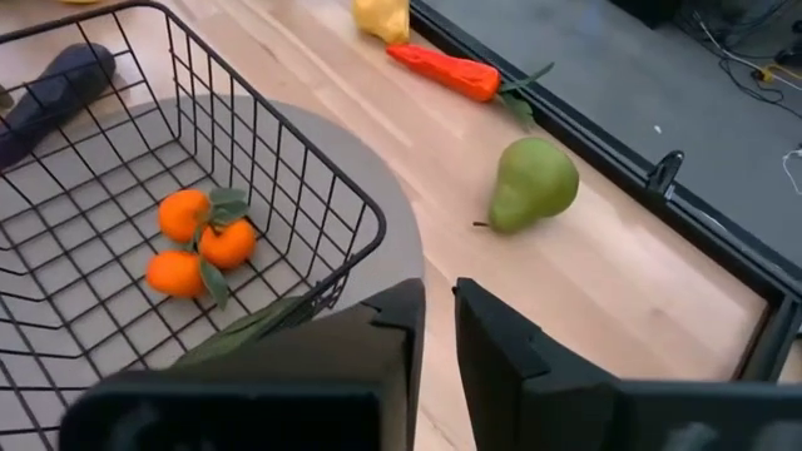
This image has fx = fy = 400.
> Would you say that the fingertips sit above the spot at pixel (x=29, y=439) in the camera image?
Yes.
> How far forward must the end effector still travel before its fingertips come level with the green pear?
Approximately 27.8 cm.
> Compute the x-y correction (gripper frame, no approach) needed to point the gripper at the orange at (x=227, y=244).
Left by 15.2 cm, down by 7.4 cm.
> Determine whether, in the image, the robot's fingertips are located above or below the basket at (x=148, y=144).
Below.
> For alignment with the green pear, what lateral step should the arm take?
Right by 11.9 cm.
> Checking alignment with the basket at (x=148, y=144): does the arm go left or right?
Left.
